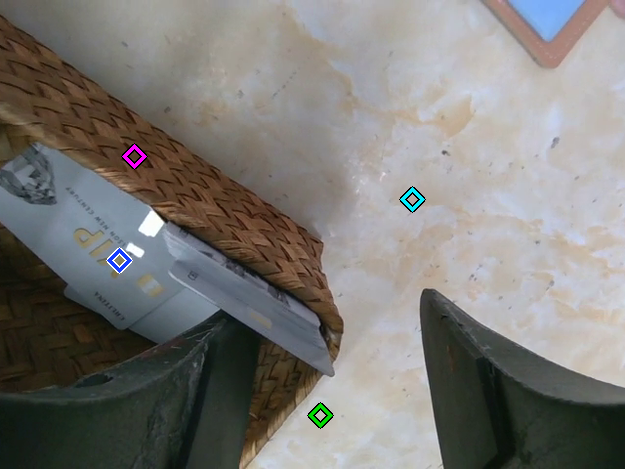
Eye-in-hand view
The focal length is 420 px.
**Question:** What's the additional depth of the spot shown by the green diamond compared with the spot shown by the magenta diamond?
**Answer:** 116 millimetres

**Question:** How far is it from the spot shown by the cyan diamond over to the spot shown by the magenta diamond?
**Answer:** 130 millimetres

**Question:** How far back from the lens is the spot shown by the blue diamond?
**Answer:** 203 millimetres

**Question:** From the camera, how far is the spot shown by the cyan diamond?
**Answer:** 211 millimetres

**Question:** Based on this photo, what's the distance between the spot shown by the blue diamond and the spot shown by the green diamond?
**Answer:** 144 millimetres

